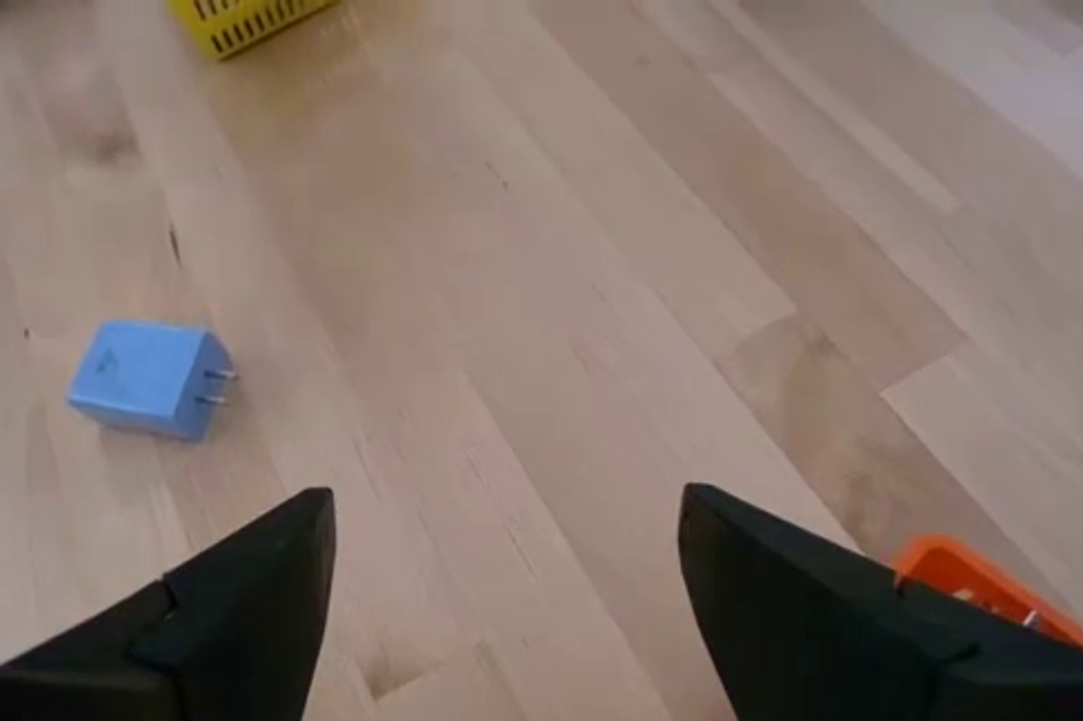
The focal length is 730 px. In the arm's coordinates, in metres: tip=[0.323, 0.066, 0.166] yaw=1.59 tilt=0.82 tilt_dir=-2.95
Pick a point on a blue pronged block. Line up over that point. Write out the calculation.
Blue pronged block: pixel (154, 368)
Going straight down, the gripper lands at: (562, 654)
Gap right in the image: about -0.169 m
Gap up in the image: about 0.118 m
Image right, in the arm's axes = (cos(yaw), sin(yaw)) = (cos(1.59), sin(1.59)) = (-0.019, 1.000)
Image up, in the arm's axes = (-sin(yaw), cos(yaw)) = (-1.000, -0.019)
Move = gap right * image right + gap up * image up = -0.169 * (-0.019, 1.000) + 0.118 * (-1.000, -0.019) = (-0.115, -0.171) m
Goal = tip + move = (0.323, 0.066) + (-0.115, -0.171) = (0.208, -0.105) m
Length of the move = sqrt((-0.115)^2 + (-0.171)^2) = 0.206 m
Lined up to begin with (within 0.02 m)? 0.206 >= 0.02, so no
